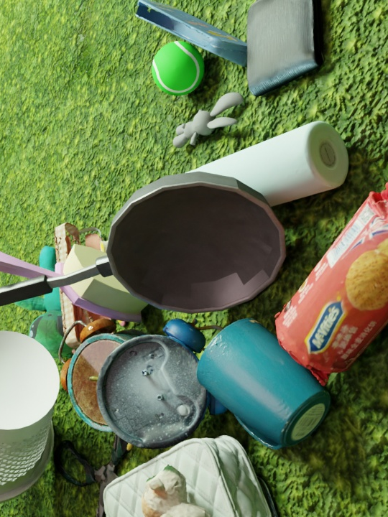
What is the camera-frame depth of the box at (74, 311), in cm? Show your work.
Edges: (66, 222), (74, 348)
Actual span parallel to the image plane ≈ 17.5 cm
Span in pixels = sqrt((74 - 66)^2 + (348 - 222)^2) = 126 px
Focal length ≈ 660 px
Distance from the camera = focal length * actual span / span in pixels = 660 * 17.5 / 126 = 91.7 cm
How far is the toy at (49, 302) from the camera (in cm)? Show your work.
Edges: (43, 246), (62, 361)
Actual span parallel to the image plane ≈ 17.0 cm
Span in pixels = sqrt((62 - 43)^2 + (361 - 246)^2) = 117 px
Distance from the camera = focal length * actual span / span in pixels = 660 * 17.0 / 117 = 95.9 cm
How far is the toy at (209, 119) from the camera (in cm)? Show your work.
Edges: (172, 144), (243, 99)
Actual span parallel to the image plane ≈ 10.0 cm
Span in pixels = sqrt((243 - 172)^2 + (144 - 99)^2) = 84 px
Distance from the camera = focal length * actual span / span in pixels = 660 * 10.0 / 84 = 78.6 cm
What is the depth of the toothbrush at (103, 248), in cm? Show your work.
Edges: (101, 240), (123, 326)
Actual span parallel to the image plane ≈ 12.3 cm
Span in pixels = sqrt((123 - 101)^2 + (326 - 240)^2) = 89 px
Distance from the camera = focal length * actual span / span in pixels = 660 * 12.3 / 89 = 91.2 cm
